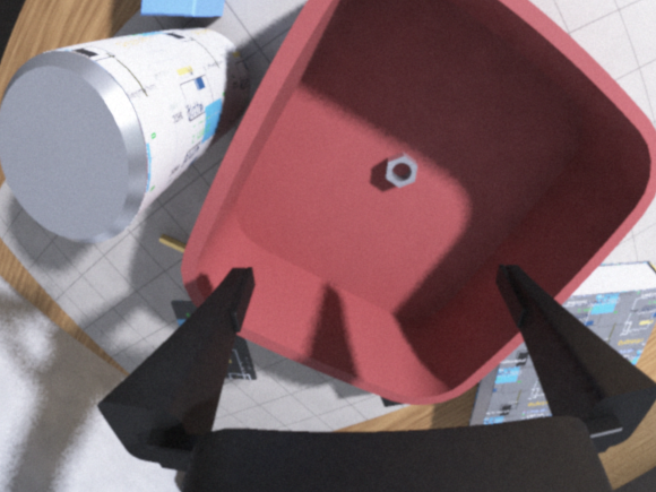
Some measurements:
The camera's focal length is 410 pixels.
Give me the range from the camera to the can @ (115, 124). [inches]
Answer: 3.9 inches.
how far the can @ (115, 124) from the surface at (26, 257)
[inches]
Answer: 11.2 inches.
I need the actual distance from the bin @ (471, 200) to the surface at (616, 43), not the on-screen one. [inches]
Answer: 5.2 inches.
From the camera, how far is the nut @ (405, 178)? [inches]
Answer: 8.7 inches.
If I drew a straight line from the surface at (187, 50) to the surface at (440, 249), how long would it be? [inches]
Answer: 7.2 inches.
closer one? the surface at (440, 249) / the surface at (572, 143)
Answer: The surface at (572, 143).
Which is farther away in this picture, the surface at (187, 50) or the bin @ (471, 200)?
Answer: The bin @ (471, 200).
Camera distance of the surface at (355, 320)? [inches]
Answer: 9.9 inches.
